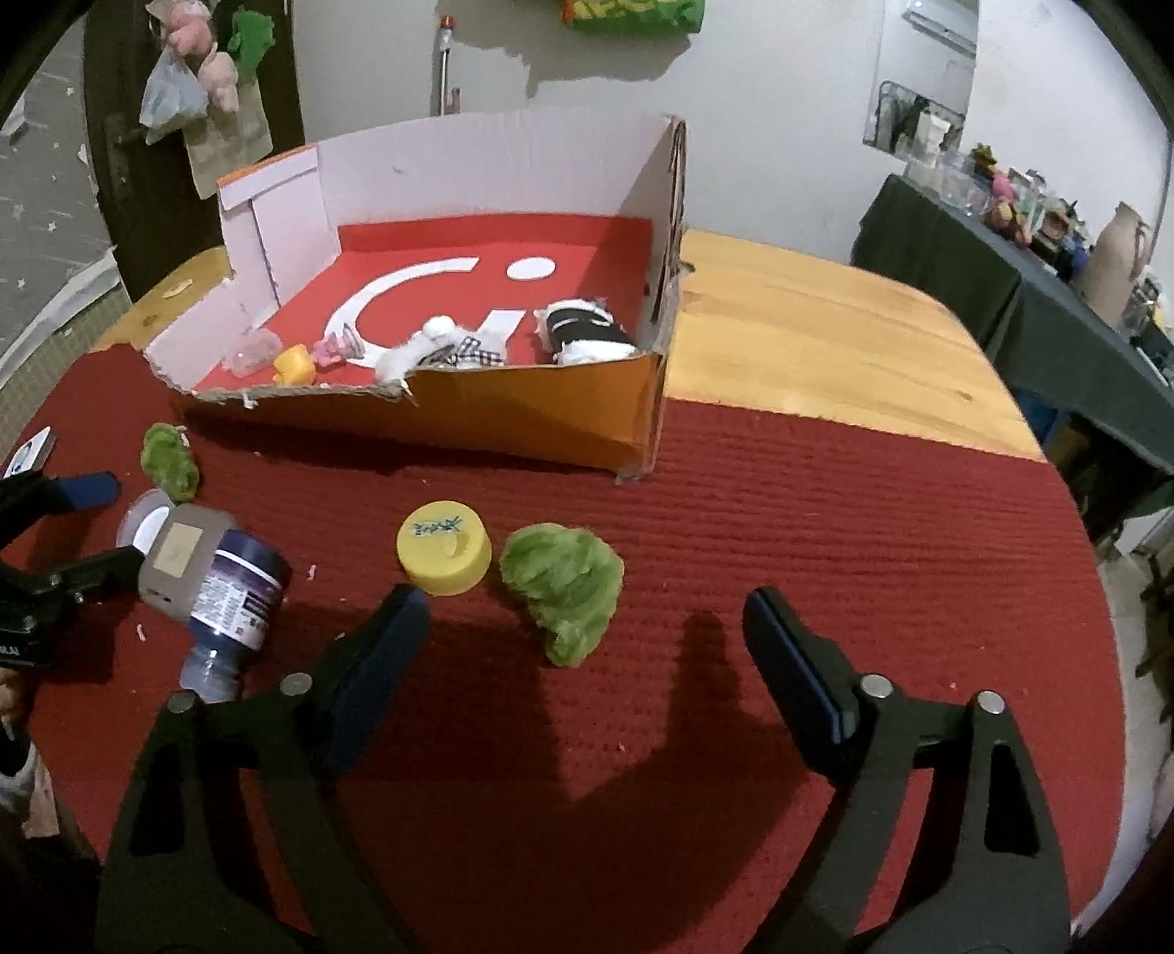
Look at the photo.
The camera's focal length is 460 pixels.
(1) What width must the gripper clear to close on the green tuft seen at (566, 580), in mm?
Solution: Around 29 millimetres
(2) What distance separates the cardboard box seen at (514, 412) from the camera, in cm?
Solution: Around 13.7 centimetres
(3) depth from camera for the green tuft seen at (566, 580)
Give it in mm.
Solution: Around 115 millimetres
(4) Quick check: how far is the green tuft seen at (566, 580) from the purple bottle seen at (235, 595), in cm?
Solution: Around 10.4 centimetres
